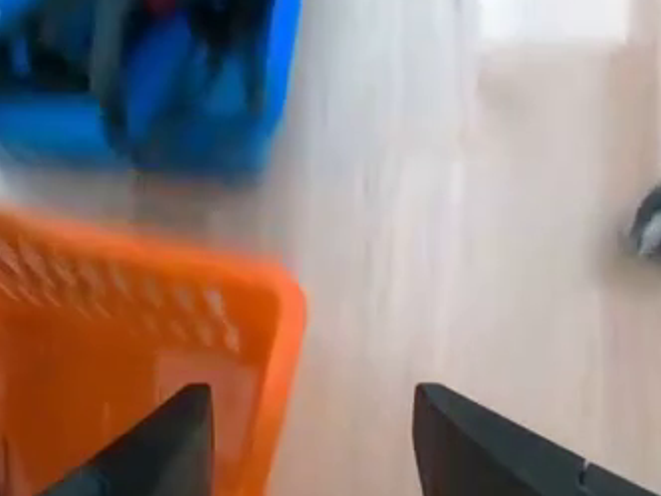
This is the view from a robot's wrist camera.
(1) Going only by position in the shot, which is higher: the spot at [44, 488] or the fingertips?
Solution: The fingertips.
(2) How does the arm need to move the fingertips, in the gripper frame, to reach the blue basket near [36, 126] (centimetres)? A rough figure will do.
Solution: Left by 6 cm; up by 4 cm; forward by 6 cm.
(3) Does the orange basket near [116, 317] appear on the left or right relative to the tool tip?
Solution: Left.
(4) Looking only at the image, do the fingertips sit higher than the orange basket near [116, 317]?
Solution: No.
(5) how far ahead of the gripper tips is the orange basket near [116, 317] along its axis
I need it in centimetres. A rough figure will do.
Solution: Approximately 6 cm.
